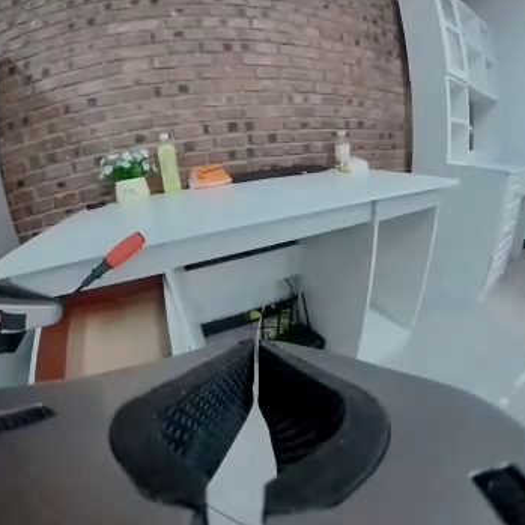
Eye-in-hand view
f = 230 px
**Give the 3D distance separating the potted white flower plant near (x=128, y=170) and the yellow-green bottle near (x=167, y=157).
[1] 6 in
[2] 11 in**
[1] 6 in

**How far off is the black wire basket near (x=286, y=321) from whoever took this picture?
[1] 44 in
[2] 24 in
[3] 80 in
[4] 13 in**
[1] 44 in

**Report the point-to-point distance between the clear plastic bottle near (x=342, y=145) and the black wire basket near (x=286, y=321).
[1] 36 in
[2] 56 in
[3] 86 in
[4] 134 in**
[1] 36 in

